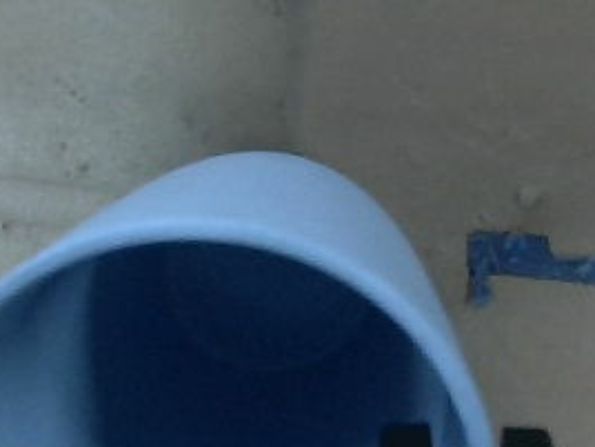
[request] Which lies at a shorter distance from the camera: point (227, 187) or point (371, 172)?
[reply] point (227, 187)
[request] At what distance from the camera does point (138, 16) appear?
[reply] around 9.2 inches
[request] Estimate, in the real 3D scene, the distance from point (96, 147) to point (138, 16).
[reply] around 1.3 inches
